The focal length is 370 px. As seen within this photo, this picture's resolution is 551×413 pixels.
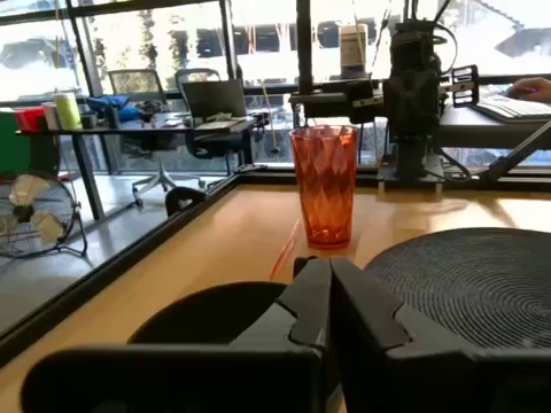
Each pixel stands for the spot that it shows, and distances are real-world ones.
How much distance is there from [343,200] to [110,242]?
2080 mm

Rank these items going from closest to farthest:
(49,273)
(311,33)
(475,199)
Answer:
(475,199) → (311,33) → (49,273)

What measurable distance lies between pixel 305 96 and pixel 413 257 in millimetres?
709

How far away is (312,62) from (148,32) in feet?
8.153

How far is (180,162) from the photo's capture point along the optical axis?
3163mm

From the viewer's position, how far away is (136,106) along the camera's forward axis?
234.4 centimetres

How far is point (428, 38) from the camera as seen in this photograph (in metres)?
0.525

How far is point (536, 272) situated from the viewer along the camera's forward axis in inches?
16.09

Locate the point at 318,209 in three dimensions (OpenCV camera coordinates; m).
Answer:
(0.058, 0.004, 0.491)

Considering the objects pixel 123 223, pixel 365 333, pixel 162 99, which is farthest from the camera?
pixel 162 99

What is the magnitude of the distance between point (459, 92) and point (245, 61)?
262.5cm

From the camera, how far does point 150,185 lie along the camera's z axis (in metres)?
3.000

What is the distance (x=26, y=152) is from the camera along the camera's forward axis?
2.615m

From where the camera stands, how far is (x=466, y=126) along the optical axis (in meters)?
0.835

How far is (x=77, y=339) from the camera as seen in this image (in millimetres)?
380

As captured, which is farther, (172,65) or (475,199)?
(172,65)

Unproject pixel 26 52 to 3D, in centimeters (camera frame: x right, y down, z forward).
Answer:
(-211.8, -131.9, 326.5)

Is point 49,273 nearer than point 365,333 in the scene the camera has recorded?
No

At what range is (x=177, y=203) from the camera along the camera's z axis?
2.298 feet

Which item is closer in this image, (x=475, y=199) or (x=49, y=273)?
(x=475, y=199)

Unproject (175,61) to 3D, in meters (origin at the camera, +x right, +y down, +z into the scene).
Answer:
(-0.818, -1.188, 3.081)

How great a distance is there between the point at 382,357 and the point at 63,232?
2336 mm

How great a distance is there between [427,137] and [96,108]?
6.650 ft
